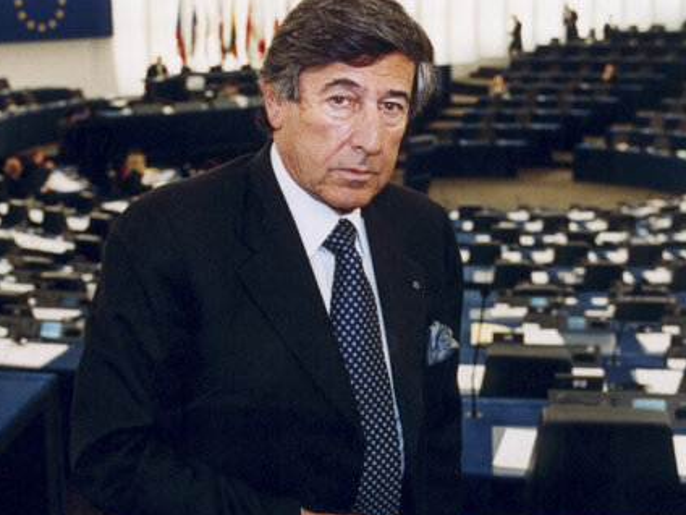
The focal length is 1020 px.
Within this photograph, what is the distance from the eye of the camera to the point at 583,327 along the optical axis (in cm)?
592

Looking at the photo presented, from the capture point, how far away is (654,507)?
9.78 feet

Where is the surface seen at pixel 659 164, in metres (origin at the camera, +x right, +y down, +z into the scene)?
(4.60, -1.35, 15.39)

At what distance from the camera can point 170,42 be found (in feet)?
74.2

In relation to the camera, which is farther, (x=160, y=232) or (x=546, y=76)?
(x=546, y=76)

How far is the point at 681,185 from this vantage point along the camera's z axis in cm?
1500

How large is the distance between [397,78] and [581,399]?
2521 mm

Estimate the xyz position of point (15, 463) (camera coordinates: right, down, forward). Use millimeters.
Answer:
(-1146, 722, 3473)

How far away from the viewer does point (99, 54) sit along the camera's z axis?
21.8m

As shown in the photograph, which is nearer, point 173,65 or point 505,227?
point 505,227

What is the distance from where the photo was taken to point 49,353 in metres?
4.40

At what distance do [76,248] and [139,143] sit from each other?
7774mm

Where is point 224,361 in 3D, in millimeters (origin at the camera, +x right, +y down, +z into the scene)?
(-152, 134, 1296)

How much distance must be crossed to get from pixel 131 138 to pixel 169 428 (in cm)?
1500

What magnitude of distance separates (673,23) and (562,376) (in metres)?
24.3

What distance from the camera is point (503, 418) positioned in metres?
3.75

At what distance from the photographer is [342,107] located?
1.32 meters

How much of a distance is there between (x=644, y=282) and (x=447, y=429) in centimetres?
714

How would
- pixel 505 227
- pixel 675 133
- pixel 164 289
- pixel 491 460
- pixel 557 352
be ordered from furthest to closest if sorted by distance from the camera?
pixel 675 133, pixel 505 227, pixel 557 352, pixel 491 460, pixel 164 289

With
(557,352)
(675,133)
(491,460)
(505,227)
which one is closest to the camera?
(491,460)

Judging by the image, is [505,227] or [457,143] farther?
[457,143]

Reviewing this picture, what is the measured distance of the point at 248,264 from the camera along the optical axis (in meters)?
1.33

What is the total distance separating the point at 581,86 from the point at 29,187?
10.7 metres
